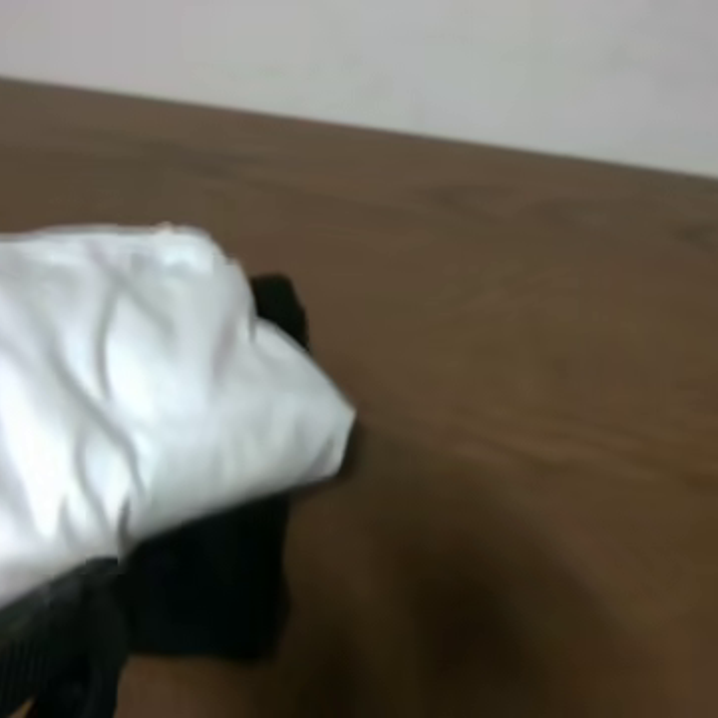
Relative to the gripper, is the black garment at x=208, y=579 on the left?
yes
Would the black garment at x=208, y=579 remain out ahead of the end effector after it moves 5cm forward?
yes
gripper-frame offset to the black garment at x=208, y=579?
8.9cm to the left, 11.2cm down, 11.4cm forward
